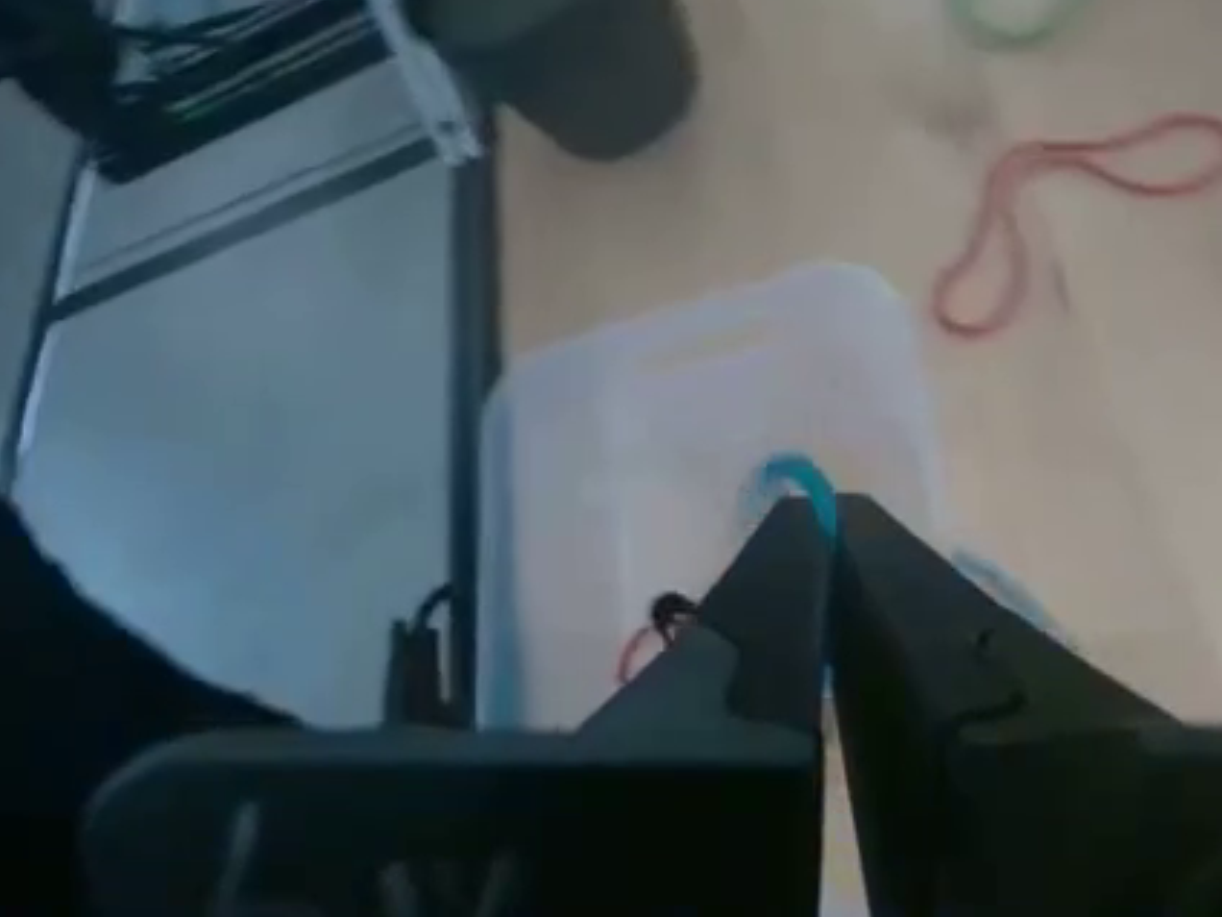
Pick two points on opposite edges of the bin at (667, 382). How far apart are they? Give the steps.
Real size ≈ 19.0 cm
Edge pixels: (478, 557), (931, 422)
Apparent size = √((931 - 478)² + (557 - 422)²) = 473 px
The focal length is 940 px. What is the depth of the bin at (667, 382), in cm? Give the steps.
Distance from the camera = focal length · real size / apparent size = 940 · 19.0 / 473 = 37.8 cm
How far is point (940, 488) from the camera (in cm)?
32.8
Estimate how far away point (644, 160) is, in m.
0.451
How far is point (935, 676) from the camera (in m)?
0.068
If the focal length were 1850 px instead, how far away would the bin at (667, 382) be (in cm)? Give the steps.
Distance from the camera = focal length · real size / apparent size = 1850 · 19.0 / 473 = 74.3 cm
